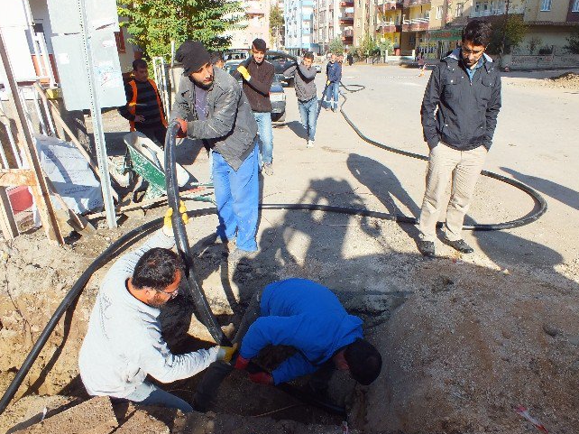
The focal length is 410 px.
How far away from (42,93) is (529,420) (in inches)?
234

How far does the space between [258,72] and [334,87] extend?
740 cm

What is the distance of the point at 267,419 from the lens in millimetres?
2523

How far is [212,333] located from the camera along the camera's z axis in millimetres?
3039

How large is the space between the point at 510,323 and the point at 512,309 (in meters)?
0.20

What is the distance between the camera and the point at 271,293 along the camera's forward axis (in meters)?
2.96

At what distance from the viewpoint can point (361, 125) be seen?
410 inches

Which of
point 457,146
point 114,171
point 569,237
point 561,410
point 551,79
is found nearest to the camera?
point 561,410

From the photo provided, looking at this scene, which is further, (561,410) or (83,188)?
(83,188)

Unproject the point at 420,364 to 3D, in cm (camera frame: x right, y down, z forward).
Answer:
(88, 99, 274)

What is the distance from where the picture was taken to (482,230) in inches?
177

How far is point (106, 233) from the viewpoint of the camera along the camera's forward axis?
4.61m

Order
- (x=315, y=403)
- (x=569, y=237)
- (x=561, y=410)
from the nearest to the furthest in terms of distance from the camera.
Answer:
(x=561, y=410), (x=315, y=403), (x=569, y=237)

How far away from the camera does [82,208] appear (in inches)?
195

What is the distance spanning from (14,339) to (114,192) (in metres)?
2.15

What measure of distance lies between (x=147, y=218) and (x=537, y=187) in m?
5.33

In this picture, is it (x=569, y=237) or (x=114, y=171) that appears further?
(x=114, y=171)

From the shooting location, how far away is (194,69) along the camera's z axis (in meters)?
3.25

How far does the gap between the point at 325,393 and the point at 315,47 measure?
2883 inches

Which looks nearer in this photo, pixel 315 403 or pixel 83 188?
pixel 315 403

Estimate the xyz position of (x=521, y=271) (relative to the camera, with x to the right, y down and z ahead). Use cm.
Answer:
(214, 50, 375)

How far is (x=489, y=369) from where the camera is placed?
2.56 metres

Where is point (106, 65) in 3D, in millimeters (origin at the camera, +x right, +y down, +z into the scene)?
(-1983, -1645, 4400)
